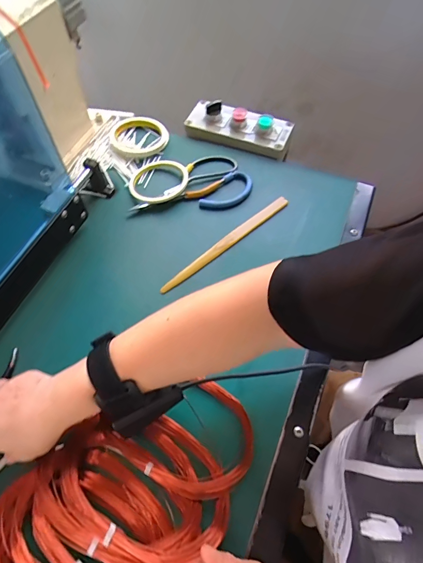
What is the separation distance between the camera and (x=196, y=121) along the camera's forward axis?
1.921 ft

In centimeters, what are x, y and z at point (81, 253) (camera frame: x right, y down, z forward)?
(-18.1, -3.9, 48.1)

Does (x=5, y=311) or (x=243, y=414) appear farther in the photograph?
(x=5, y=311)

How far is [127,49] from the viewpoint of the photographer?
4.348 feet

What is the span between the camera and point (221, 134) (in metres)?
0.577

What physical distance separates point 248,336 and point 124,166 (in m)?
0.400

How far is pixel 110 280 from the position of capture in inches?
19.98

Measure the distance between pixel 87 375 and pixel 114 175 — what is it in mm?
358

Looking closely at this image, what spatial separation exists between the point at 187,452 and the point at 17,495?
0.518ft

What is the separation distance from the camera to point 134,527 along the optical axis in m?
0.311

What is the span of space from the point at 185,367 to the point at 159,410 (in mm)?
78

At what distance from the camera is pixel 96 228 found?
49.0cm

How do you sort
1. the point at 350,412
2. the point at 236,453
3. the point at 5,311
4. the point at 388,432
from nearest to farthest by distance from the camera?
the point at 388,432, the point at 236,453, the point at 350,412, the point at 5,311

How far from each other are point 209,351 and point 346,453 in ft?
0.499

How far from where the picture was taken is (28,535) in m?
0.299

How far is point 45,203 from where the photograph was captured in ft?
1.407

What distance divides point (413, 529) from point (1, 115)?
24.18 inches

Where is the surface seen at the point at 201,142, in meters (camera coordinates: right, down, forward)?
(-0.016, -0.234, 0.582)

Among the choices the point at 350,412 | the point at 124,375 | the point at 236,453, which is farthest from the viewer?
the point at 350,412

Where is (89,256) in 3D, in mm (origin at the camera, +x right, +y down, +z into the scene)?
(-173, -35, 488)

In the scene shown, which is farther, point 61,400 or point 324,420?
point 324,420

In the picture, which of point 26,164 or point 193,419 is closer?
point 193,419

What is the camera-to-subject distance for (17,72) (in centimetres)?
42.9
